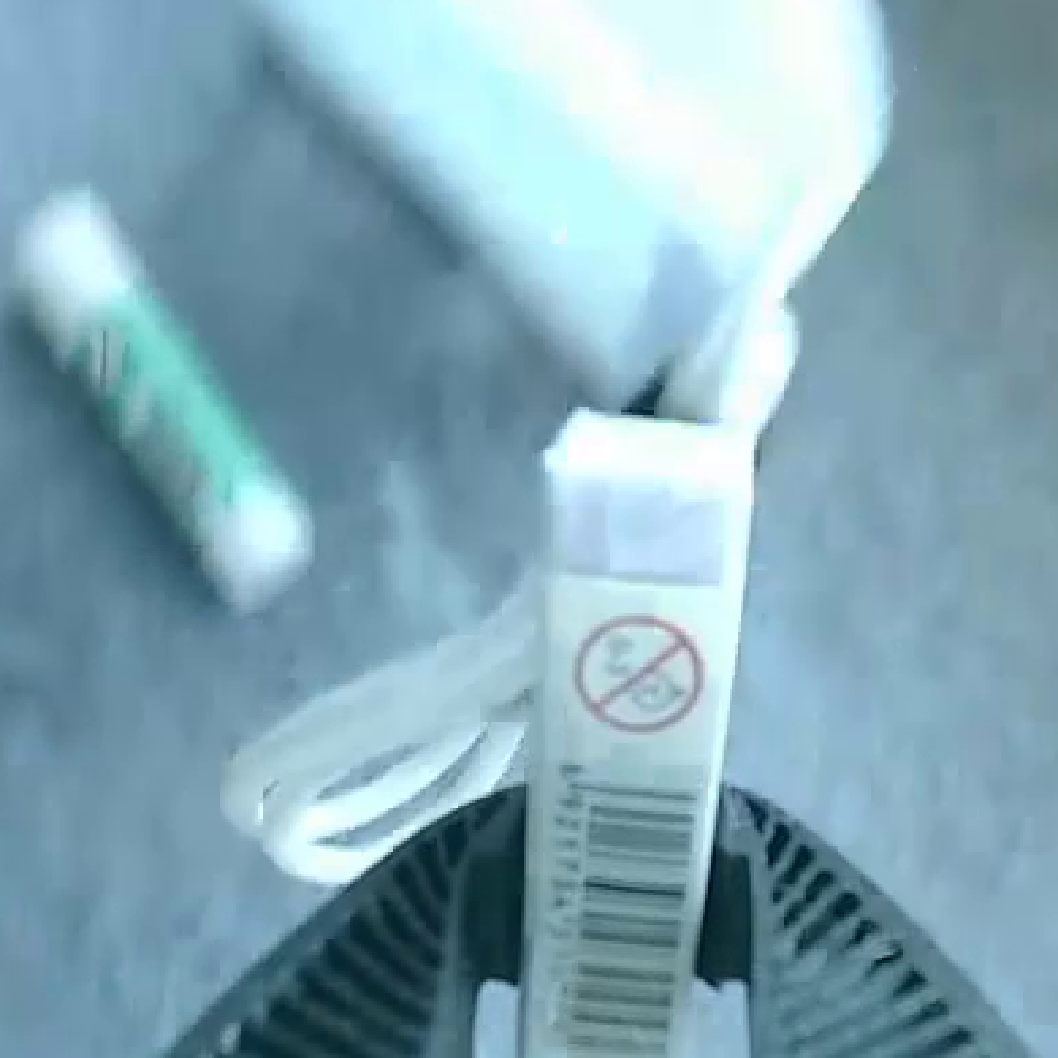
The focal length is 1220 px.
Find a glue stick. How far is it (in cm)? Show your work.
Location: (161, 402)
Edges: (35, 217), (284, 585)
Size in the image = √((284 - 35)² + (585 - 217)²) = 444 px
True size ≈ 9.5 cm
Depth = focal length · true size / size in the image = 1220 · 9.5 / 444 = 26.1 cm
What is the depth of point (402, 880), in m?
0.107
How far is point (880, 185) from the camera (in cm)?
35.0
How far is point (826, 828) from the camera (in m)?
0.290
